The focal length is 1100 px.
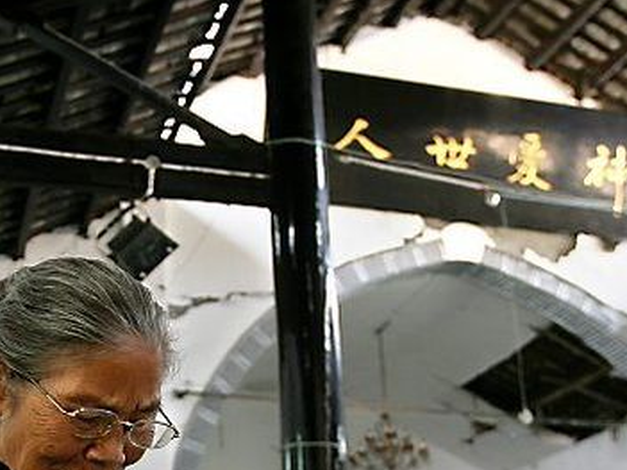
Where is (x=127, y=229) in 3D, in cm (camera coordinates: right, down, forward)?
(-149, -5, 877)

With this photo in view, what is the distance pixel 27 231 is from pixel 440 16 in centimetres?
457

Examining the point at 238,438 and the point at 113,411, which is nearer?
the point at 113,411

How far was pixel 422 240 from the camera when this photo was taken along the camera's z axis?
33.2ft

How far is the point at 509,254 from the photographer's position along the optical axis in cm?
1047

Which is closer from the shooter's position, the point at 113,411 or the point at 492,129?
the point at 113,411

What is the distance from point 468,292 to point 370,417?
304cm

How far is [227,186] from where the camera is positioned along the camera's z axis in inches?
266

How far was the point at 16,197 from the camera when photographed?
8.71 metres

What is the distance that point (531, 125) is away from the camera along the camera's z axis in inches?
312

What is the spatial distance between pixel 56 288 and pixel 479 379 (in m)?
12.6

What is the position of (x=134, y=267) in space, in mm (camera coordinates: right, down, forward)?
(-1440, 254, 8805)

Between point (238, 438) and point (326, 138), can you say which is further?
point (238, 438)

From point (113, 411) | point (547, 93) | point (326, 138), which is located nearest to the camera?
point (113, 411)

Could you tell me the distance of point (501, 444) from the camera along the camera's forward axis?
572 inches

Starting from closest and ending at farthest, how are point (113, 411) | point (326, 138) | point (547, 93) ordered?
point (113, 411) < point (326, 138) < point (547, 93)

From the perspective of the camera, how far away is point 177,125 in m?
9.12

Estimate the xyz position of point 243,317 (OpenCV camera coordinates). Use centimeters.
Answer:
(-60, 71, 947)

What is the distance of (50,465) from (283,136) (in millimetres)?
4793

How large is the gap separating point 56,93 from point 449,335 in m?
6.12

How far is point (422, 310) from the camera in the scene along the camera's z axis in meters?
11.8

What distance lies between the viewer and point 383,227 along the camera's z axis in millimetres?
10070

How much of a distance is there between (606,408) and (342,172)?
707cm
